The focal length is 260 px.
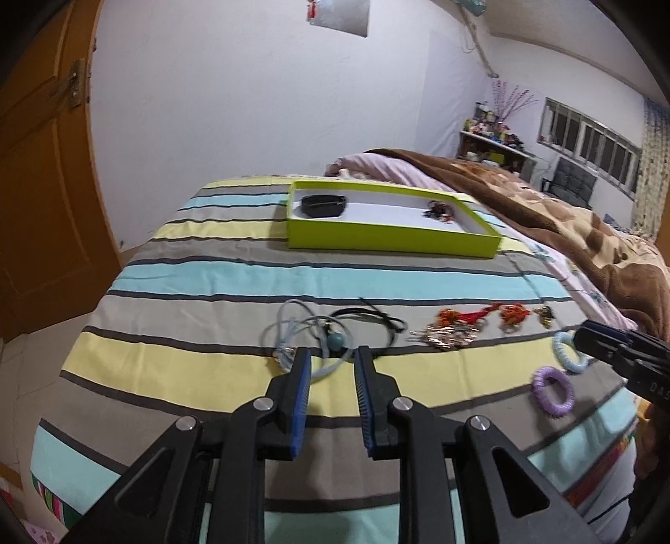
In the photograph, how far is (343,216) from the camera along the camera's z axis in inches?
13.58

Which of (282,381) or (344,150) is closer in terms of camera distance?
(282,381)

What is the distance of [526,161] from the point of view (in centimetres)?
157.4

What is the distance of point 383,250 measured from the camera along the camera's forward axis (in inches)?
11.12

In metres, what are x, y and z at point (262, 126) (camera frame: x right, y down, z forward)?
(-0.344, -0.811, 1.078)

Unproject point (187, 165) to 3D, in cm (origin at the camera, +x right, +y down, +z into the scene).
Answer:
(-68.0, -57.8, 98.7)

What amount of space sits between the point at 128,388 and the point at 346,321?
173 mm

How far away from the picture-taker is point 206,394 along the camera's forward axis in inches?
5.43

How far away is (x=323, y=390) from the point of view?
0.496ft

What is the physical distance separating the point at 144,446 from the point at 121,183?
126.3 cm

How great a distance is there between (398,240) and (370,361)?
0.643 feet

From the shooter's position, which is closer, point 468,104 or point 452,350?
point 452,350

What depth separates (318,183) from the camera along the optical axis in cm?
37.1

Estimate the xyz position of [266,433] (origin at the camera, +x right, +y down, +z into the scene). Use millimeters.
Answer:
(-20, 44, 68)

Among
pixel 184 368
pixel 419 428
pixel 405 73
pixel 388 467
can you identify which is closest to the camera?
pixel 419 428

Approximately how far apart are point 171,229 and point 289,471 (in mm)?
319

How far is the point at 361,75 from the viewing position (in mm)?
1142

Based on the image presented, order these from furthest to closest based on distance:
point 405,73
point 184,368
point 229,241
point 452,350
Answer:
1. point 405,73
2. point 229,241
3. point 452,350
4. point 184,368

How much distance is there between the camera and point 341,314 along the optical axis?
20.2cm

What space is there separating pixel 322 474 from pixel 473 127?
9.092 feet

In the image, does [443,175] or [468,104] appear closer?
[443,175]

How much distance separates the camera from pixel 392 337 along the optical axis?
18.9 cm

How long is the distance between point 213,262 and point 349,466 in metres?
0.217
